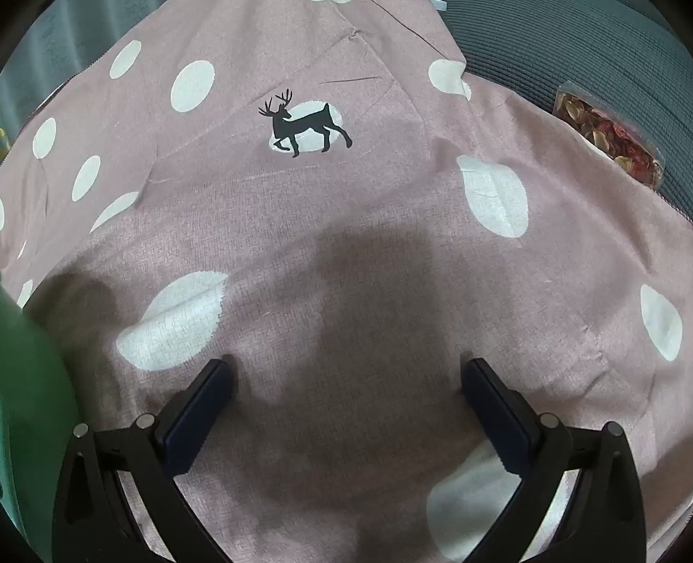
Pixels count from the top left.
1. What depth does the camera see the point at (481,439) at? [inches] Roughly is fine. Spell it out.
four inches
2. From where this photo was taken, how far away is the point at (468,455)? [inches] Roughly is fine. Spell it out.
three inches
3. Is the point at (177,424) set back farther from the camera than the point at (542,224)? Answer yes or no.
no
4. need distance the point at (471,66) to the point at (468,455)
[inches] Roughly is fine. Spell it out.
fourteen inches
